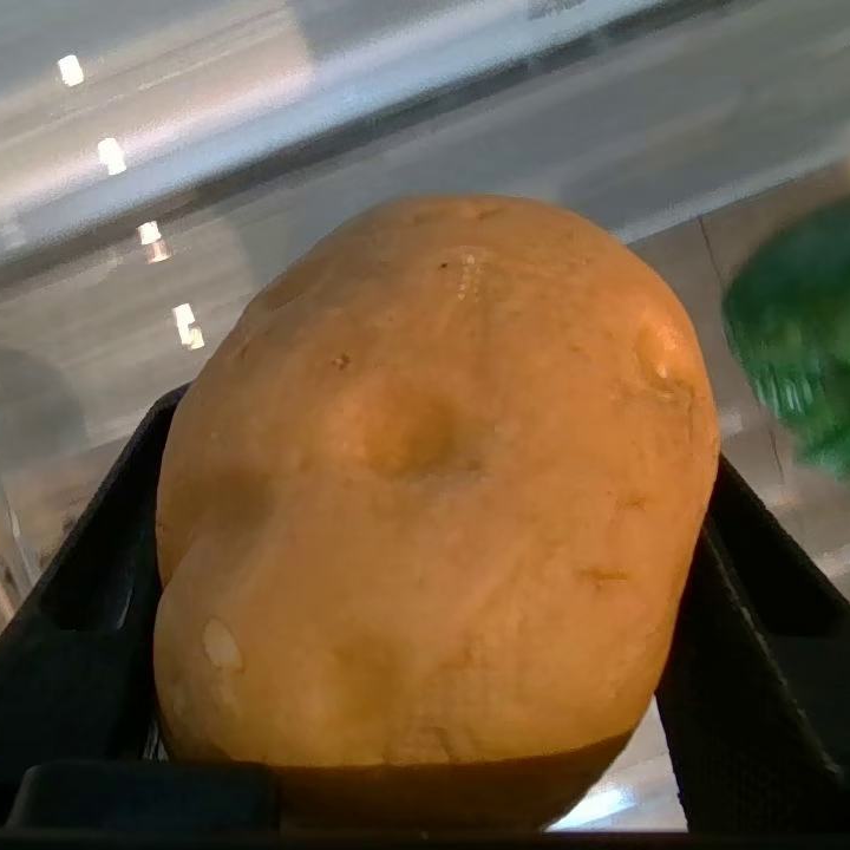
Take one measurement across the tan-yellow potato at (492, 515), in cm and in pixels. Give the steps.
Physical size ~ 6.0 cm
Edge pixels: (158, 486), (699, 533)
Apparent size = sqrt((699 - 158)**2 + (533 - 486)**2) = 543 px
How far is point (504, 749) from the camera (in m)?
0.071
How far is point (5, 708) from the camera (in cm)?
7.5
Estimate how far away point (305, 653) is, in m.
0.070
